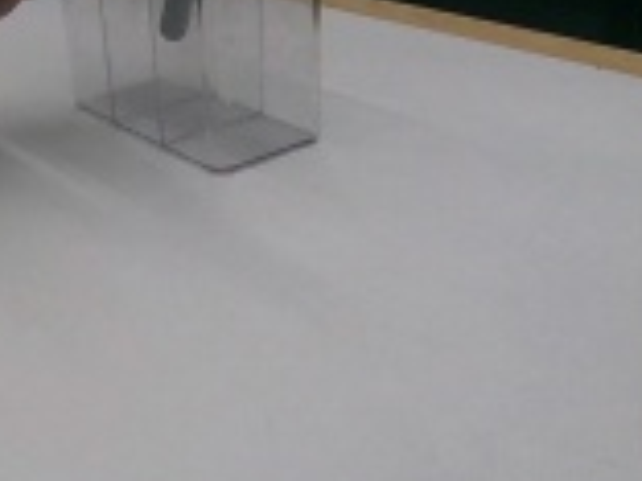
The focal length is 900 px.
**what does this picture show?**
a clear plastic container with dividers sits on a plain surface, with a rounded object partly visible at the top and a dark area beyond the surface's edge.

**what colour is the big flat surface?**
white or light grey

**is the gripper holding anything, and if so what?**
can't tell from this view

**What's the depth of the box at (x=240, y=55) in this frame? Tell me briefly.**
I'd say 14.1 inches.

